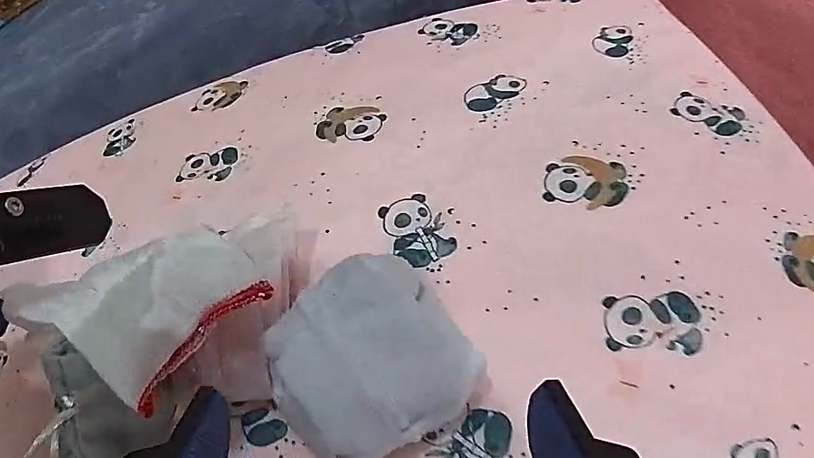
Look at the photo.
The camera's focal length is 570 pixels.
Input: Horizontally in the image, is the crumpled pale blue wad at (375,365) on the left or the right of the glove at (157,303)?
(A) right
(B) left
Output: A
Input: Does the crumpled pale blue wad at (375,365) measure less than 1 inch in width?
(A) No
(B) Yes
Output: A
